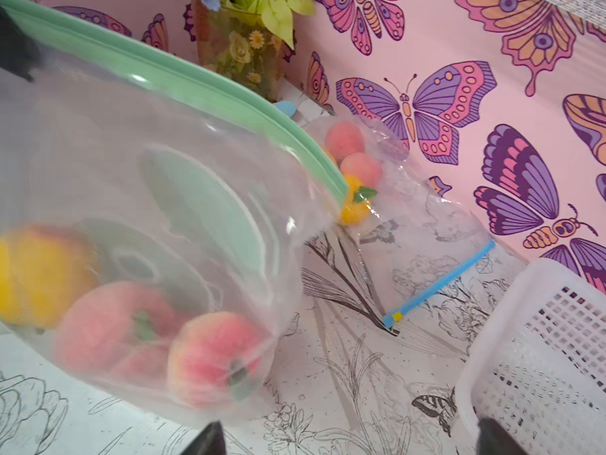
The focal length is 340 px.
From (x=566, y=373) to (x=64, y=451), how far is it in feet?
1.838

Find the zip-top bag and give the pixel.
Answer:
[88, 163]

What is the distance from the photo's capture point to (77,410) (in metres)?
0.332

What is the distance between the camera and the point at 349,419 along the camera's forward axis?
13.53 inches

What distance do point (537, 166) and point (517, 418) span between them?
13.85 inches

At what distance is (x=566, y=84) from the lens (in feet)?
1.403

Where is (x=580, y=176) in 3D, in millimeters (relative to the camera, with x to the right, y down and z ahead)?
(414, -71, 450)

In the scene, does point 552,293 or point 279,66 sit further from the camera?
point 279,66

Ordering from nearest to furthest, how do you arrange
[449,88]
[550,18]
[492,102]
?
[550,18] < [492,102] < [449,88]

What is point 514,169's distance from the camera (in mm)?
518

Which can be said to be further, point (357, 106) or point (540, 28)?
point (357, 106)

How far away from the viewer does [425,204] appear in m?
0.586

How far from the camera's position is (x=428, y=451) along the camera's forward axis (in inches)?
12.95

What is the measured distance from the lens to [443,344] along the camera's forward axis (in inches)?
16.16

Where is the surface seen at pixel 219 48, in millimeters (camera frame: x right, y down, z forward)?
(-137, -287, 630)

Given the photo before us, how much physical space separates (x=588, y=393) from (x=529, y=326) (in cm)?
10.5

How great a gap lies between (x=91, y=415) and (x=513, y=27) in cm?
66.1

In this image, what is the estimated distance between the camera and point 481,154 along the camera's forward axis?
552mm
